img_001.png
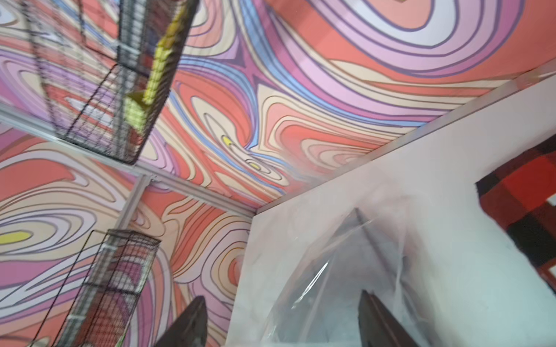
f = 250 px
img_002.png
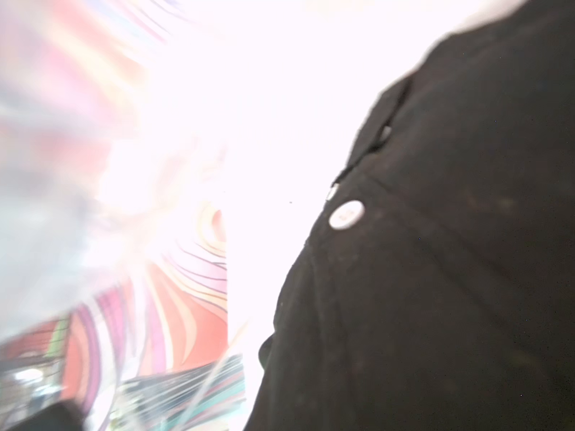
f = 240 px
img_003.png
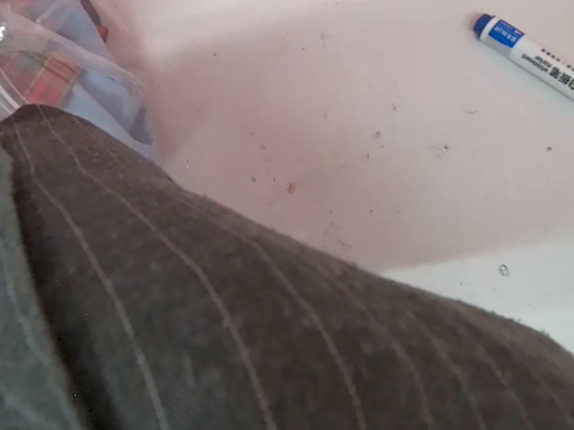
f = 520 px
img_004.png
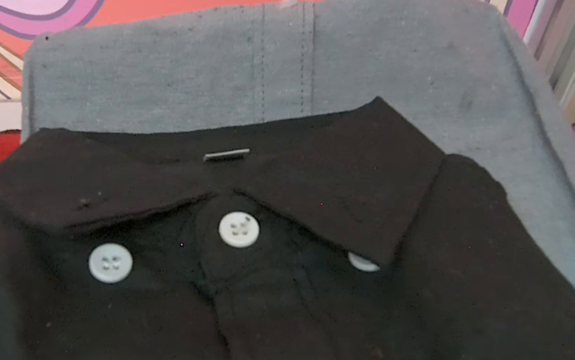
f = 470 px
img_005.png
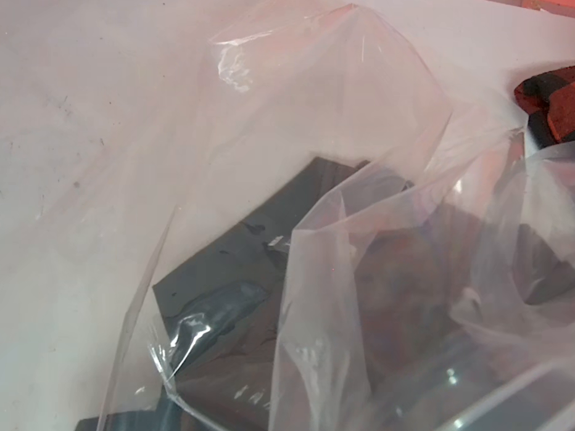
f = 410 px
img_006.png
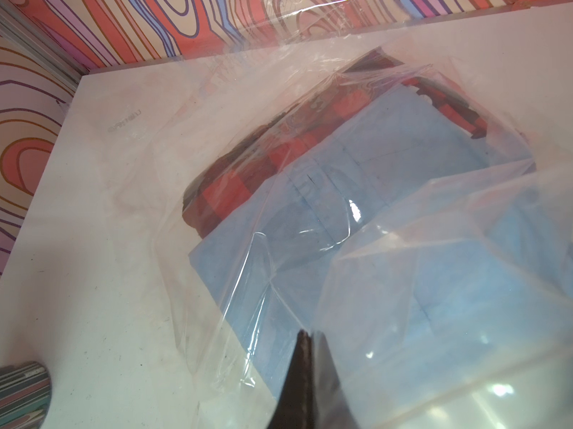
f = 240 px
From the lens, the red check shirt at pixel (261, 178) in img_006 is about 23.4 centimeters away.
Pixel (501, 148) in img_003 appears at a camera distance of 33.1 centimeters.
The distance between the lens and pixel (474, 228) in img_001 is 29.5 centimeters.
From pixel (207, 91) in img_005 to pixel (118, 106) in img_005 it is 7.0 centimeters.
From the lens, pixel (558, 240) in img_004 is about 21.0 centimeters away.
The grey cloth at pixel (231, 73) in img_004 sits 23.1 centimeters from the camera.
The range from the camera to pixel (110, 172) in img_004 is 16.7 centimeters.
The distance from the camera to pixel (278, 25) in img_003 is 39.0 centimeters.
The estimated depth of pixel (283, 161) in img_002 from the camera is 39.4 centimeters.
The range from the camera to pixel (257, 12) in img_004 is 23.3 centimeters.
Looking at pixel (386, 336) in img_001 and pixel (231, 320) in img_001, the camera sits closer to pixel (386, 336) in img_001.
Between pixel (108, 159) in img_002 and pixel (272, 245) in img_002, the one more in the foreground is pixel (272, 245) in img_002.
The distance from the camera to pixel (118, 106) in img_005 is 33.6 centimeters.
